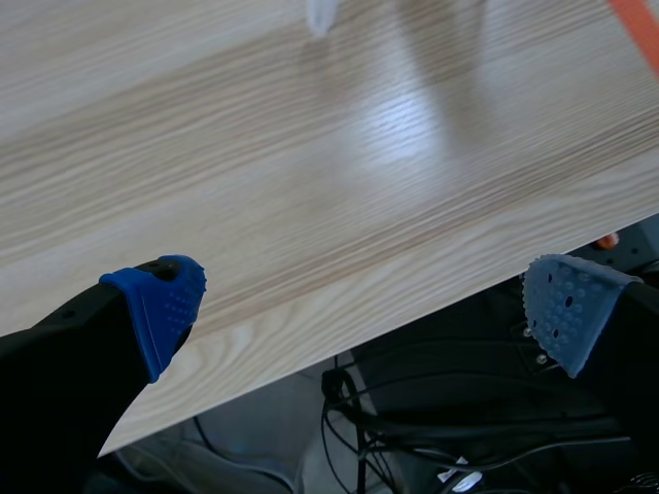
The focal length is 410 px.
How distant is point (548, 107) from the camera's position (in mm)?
238

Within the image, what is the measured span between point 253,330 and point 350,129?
129 mm

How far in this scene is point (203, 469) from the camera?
2.629 ft

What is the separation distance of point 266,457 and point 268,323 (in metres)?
0.696

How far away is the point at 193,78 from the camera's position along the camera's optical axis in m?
0.250

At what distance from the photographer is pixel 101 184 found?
9.41 inches

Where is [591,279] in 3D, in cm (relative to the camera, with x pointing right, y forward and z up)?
(5.5, 8.5, -0.5)

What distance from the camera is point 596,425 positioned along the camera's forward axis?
35.9 centimetres

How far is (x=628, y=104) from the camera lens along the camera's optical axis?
0.776 feet

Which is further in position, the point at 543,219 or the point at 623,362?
the point at 543,219

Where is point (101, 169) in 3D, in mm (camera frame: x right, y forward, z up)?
(-139, 241, 52)

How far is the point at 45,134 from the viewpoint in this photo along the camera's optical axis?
0.808 ft

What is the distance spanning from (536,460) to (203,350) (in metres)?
0.366

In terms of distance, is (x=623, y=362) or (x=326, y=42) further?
(x=326, y=42)

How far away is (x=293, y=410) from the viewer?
0.817 metres

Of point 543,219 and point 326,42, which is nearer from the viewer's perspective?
point 543,219

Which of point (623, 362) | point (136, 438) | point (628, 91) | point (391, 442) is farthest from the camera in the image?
point (391, 442)

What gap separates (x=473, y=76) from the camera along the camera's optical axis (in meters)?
0.243

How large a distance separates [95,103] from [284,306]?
0.175 meters

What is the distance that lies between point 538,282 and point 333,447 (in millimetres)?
790

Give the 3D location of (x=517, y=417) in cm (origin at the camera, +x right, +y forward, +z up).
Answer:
(19.0, 41.2, -16.6)

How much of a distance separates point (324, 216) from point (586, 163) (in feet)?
0.504

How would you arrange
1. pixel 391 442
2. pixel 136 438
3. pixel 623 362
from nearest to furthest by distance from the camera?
pixel 623 362
pixel 136 438
pixel 391 442
